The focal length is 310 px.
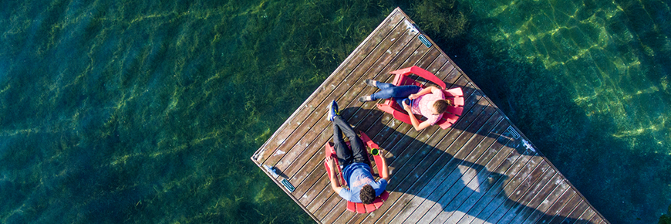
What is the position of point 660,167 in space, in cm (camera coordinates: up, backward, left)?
(-128, -709, -755)

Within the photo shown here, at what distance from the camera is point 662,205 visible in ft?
23.2

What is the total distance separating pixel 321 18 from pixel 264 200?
454cm

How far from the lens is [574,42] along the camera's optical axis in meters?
7.12

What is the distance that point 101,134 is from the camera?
715 cm

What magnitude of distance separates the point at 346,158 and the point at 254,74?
323cm

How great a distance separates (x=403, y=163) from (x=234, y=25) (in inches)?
195

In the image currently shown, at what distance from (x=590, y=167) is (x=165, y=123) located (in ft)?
32.8

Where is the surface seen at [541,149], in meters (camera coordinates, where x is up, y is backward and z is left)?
(-0.88, -7.14, -4.83)

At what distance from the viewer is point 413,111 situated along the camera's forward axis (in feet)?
17.2

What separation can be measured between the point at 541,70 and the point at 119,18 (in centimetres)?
995

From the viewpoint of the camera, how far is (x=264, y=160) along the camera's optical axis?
6.02m

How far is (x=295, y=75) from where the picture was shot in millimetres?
7199

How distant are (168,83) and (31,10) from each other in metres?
3.64

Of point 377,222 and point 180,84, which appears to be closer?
point 377,222

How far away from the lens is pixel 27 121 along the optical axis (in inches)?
281

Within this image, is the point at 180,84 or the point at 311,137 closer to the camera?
the point at 311,137

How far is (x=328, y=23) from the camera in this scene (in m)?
7.21

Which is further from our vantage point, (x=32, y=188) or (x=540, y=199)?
(x=32, y=188)

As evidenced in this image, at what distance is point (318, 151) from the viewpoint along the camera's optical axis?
237 inches

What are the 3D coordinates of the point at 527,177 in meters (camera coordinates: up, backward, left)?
(-1.27, -5.93, -3.73)
